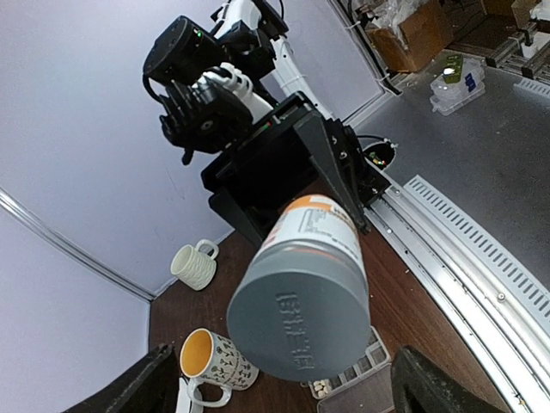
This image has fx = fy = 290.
Is the spot at [156, 67] more than 0.36 m from where the picture was taken?
a: Yes
b: No
b
Estimate how far from the lens the spot at [177, 245] is.
a: 1.712 m
b: 3.416 m
c: 0.858 m
c
Depth estimate for the spot at [434, 113], please.
a: 1.773 m
b: 0.830 m
c: 1.213 m
d: 0.568 m
d
